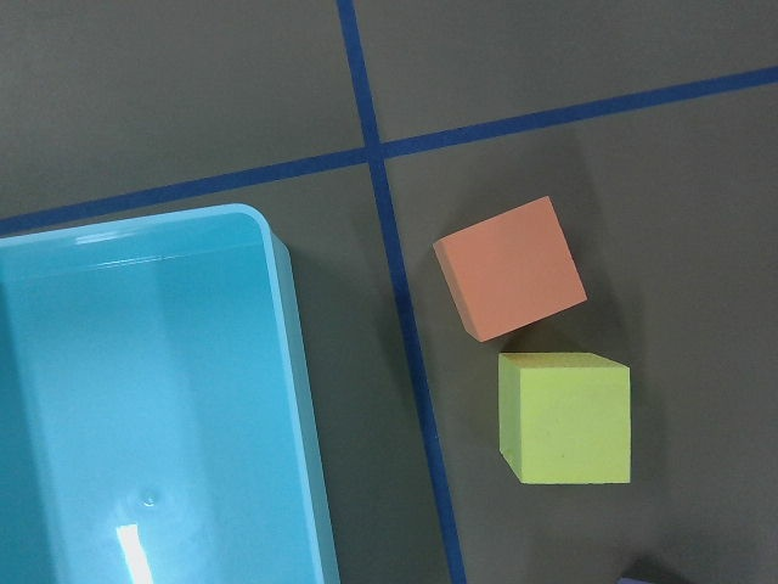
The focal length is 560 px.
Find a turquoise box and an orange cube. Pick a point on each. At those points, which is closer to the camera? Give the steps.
Turquoise box: at (122, 389), depth ~ 36.5 cm
Orange cube: at (511, 267), depth ~ 30.6 cm
Compare the depths: 30.6 < 36.5
Closer to the camera: orange cube
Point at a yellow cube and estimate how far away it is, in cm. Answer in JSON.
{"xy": [565, 417], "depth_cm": 31.2}
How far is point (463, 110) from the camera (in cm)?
36.0
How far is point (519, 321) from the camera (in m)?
0.307
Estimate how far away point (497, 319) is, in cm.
30.7
